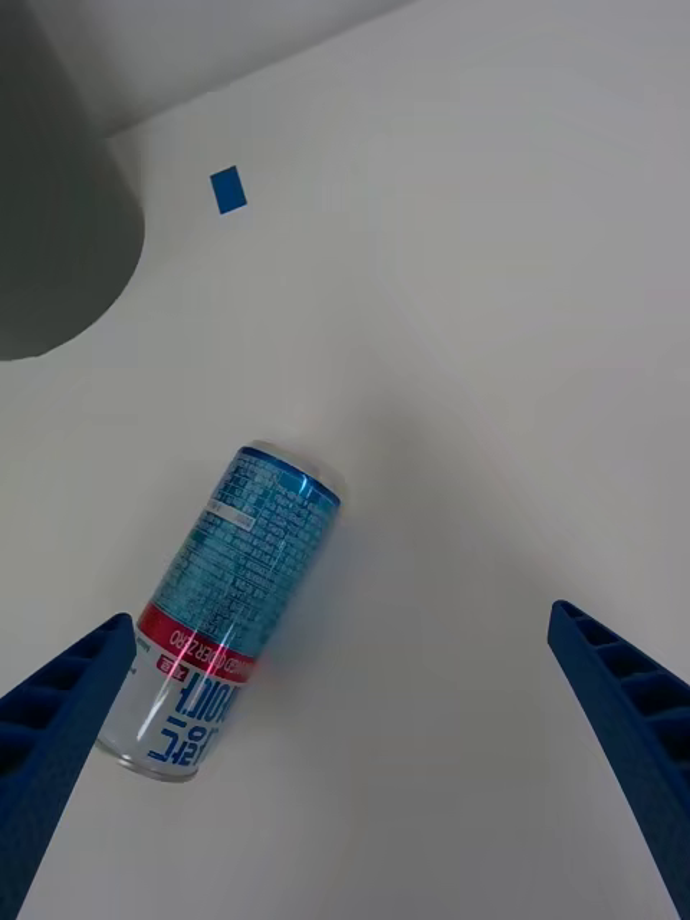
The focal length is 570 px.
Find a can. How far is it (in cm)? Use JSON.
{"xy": [232, 611], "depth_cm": 22.2}
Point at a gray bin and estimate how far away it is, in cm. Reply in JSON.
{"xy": [49, 217], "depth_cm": 29.1}
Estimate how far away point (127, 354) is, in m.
0.34
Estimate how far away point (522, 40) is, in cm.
37.0
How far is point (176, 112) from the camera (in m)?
0.41
